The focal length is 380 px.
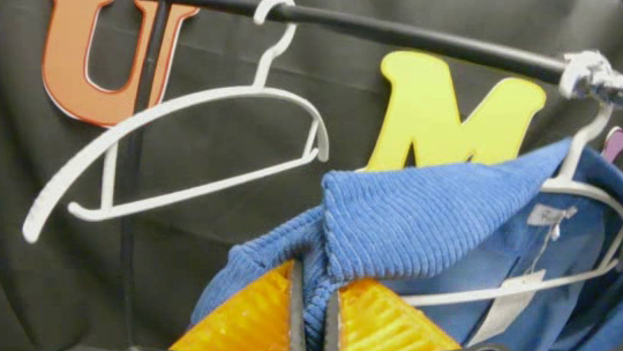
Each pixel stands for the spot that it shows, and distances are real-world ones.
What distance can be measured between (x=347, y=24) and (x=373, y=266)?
0.597 ft

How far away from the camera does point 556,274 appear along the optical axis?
0.735 ft

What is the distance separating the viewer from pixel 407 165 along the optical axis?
62.6 centimetres

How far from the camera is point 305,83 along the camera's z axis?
1.859ft

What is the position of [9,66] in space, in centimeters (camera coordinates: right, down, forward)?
(-57.2, -19.0, 49.2)

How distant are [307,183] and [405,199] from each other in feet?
1.558

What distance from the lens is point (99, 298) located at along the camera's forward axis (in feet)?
2.577

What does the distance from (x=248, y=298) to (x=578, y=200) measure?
21.0 cm

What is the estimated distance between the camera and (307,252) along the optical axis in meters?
0.147

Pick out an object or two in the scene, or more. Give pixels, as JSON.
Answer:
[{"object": "bare white hanger", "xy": [181, 151]}]

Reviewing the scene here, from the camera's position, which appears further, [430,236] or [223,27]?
[223,27]

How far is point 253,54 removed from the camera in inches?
21.53

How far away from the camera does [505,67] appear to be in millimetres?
186

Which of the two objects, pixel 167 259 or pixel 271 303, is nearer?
pixel 271 303

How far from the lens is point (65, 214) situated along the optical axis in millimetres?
649

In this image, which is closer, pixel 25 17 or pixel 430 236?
pixel 430 236

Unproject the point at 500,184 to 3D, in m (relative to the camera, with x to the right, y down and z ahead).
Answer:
(0.085, 0.008, 0.152)

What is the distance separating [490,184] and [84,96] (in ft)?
2.105
